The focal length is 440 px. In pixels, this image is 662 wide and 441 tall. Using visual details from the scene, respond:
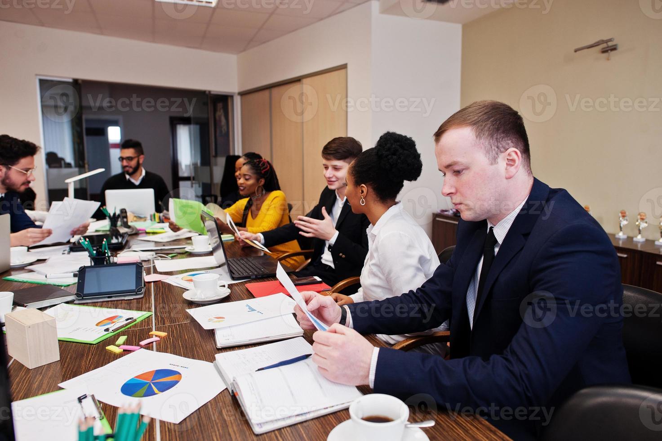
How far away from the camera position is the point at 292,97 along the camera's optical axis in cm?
598

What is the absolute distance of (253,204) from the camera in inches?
154

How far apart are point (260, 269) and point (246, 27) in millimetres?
4452

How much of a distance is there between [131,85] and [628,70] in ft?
19.8

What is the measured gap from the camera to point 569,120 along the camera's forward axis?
12.7ft

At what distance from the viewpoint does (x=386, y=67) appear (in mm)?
4668

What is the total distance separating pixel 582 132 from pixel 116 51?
5.92m

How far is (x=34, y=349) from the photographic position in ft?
3.77

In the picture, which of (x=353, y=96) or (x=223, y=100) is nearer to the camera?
(x=353, y=96)

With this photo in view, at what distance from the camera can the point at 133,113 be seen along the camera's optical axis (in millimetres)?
9211

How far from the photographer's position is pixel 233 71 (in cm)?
715

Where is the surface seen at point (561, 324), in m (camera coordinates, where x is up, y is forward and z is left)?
(-0.23, 0.99, -0.52)

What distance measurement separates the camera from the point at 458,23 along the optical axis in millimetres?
5027

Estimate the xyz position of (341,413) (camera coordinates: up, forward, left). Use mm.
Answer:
(-416, 940, -22)

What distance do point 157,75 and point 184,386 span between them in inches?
250

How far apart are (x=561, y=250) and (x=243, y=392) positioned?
0.82m

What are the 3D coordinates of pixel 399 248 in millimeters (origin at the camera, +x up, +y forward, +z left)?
(-115, 1777, -279)

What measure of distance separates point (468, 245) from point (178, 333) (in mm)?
997

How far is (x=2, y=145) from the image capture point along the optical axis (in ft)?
9.90

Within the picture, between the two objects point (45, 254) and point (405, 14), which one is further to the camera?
point (405, 14)

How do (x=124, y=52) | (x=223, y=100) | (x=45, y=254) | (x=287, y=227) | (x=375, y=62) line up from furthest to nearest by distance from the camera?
1. (x=223, y=100)
2. (x=124, y=52)
3. (x=375, y=62)
4. (x=287, y=227)
5. (x=45, y=254)

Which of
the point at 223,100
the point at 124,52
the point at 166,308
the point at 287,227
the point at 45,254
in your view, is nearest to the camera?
the point at 166,308
